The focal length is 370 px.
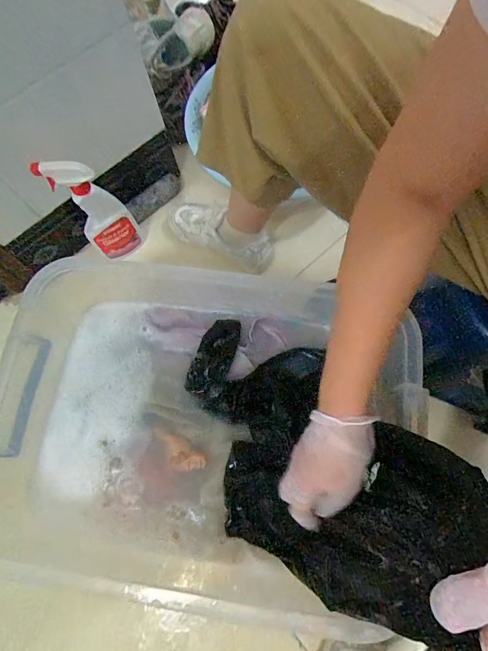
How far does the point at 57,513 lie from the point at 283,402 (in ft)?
1.021

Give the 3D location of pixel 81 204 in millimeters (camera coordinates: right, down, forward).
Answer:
(-283, -211, 641)

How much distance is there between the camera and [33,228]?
0.685 meters

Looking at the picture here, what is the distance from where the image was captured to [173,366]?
1.692 ft

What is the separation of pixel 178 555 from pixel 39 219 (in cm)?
60.7

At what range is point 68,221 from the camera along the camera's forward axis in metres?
0.718

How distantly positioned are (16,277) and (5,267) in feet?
0.105

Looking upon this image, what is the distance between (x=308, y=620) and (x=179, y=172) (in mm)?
800

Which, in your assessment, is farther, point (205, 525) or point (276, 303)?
point (276, 303)

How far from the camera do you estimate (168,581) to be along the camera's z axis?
0.428m

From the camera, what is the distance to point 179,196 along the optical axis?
2.727 ft

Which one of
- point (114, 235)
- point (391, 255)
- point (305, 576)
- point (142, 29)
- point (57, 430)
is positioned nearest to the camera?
point (391, 255)

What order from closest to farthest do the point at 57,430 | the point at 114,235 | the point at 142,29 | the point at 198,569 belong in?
the point at 198,569, the point at 57,430, the point at 114,235, the point at 142,29

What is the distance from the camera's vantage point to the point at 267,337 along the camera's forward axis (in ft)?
1.699

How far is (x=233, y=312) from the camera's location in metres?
0.529

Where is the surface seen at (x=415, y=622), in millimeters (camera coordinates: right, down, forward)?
(100, 172, 214)

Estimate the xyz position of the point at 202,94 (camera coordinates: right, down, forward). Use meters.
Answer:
(-0.085, -0.472, 0.751)

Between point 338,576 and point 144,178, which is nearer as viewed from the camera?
point 338,576

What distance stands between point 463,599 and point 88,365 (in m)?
0.468

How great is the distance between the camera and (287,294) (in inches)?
20.63

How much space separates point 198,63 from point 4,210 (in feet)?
1.726

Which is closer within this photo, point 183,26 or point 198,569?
point 198,569

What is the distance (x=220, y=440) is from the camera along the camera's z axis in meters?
0.487
